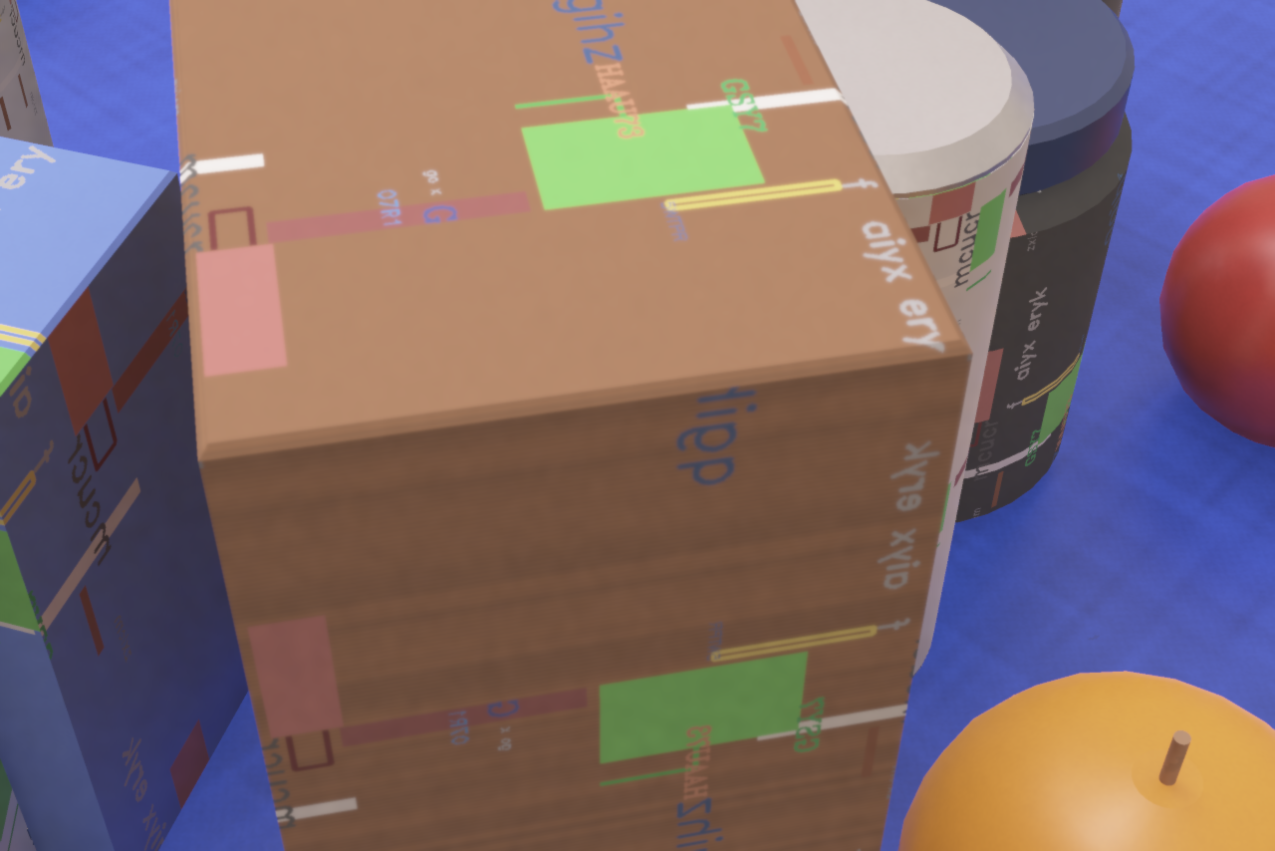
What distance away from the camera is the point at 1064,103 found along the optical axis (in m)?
0.333

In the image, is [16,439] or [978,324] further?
[978,324]

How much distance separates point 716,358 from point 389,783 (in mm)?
50

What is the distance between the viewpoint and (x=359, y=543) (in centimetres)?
13.7

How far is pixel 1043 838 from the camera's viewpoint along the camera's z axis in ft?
0.889

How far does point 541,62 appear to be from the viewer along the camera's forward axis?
0.162 meters

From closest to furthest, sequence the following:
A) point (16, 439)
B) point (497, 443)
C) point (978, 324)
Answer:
point (497, 443)
point (16, 439)
point (978, 324)

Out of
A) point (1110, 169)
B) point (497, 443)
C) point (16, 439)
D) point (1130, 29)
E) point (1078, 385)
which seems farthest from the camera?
point (1130, 29)

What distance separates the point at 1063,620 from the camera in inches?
14.99

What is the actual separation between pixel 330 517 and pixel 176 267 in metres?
0.172

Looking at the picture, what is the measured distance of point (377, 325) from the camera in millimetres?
137

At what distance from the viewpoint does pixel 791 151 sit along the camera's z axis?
15.3 cm

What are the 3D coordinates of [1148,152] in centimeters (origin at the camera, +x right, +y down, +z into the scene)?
(13.6, -7.3, 49.6)

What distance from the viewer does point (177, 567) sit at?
321mm

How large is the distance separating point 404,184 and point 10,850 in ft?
0.671

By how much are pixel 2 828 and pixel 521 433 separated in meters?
0.210

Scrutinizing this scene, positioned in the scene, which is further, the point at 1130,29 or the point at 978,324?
the point at 1130,29

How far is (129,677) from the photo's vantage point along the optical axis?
1.023 ft

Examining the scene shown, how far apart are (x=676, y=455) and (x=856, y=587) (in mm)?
24

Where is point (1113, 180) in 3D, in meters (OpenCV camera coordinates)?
(0.089, -0.046, 0.349)

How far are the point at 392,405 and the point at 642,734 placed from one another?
4.5cm

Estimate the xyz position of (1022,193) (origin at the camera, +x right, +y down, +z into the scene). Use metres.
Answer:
(0.069, -0.042, 0.335)

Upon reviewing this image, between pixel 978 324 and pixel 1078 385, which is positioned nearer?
pixel 978 324
